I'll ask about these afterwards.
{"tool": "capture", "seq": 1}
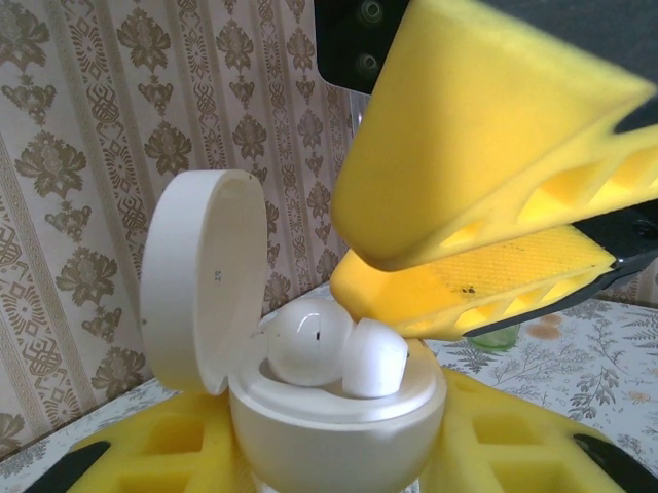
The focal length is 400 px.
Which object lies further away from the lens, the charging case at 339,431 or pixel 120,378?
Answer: Ranking the charging case at 339,431 and pixel 120,378 by depth, the farther comes out as pixel 120,378.
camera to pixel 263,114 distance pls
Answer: The distance between the lens and pixel 263,114 is 26.0 inches.
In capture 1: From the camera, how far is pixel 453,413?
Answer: The distance between the camera and pixel 453,413 comes out to 2.8 inches.
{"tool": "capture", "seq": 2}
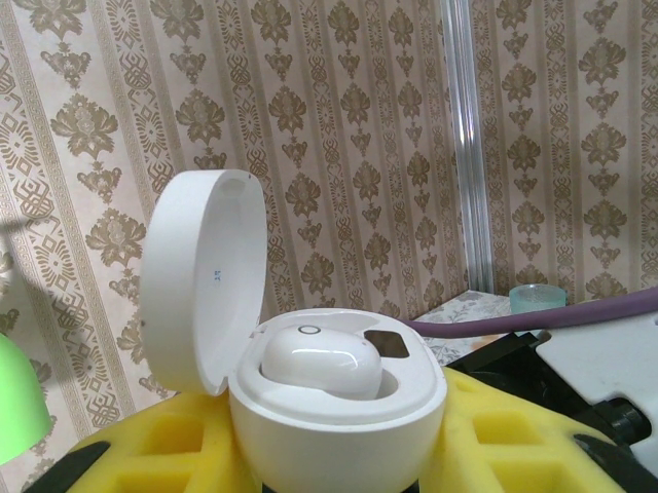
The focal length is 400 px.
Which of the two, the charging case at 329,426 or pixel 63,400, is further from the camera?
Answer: Of the two, the charging case at 329,426 and pixel 63,400, the farther is pixel 63,400.
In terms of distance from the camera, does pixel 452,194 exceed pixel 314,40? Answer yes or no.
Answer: Yes.
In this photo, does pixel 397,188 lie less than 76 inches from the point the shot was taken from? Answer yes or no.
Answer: Yes.
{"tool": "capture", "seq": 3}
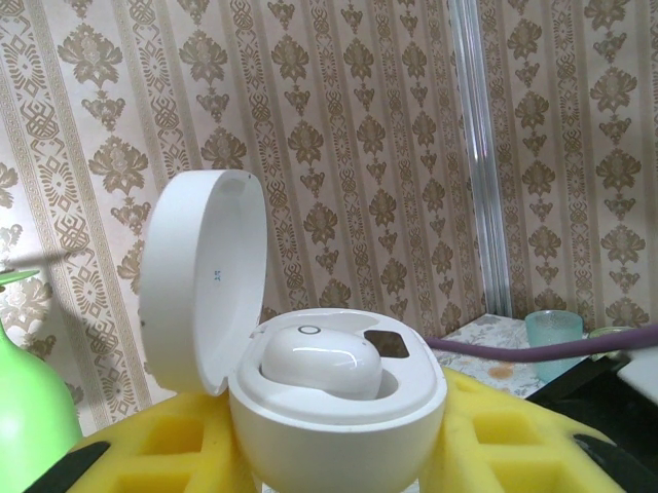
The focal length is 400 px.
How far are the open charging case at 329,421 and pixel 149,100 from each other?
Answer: The straight-line distance between the open charging case at 329,421 and pixel 149,100 is 22.8 inches.
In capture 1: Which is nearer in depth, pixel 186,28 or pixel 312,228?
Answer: When pixel 186,28 and pixel 312,228 are compared by distance to the camera, the closer is pixel 186,28.
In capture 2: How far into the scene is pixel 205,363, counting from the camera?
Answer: The picture puts pixel 205,363 at a depth of 2.5 inches.
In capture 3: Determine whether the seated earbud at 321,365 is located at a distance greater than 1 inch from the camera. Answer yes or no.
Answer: Yes.
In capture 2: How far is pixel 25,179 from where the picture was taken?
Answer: In camera coordinates, pixel 25,179 has a depth of 17.5 inches.
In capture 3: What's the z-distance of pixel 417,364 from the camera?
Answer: Pixel 417,364 has a depth from the camera of 2.8 inches.
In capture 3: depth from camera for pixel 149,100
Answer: The depth at pixel 149,100 is 20.9 inches.
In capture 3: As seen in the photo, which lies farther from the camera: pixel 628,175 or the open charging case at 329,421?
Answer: Between pixel 628,175 and the open charging case at 329,421, the one lying at greater depth is pixel 628,175.
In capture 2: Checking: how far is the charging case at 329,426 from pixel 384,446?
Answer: The distance separating the charging case at 329,426 and pixel 384,446 is roughly 0.3 inches.
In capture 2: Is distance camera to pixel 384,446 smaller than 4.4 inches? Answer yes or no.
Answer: Yes.
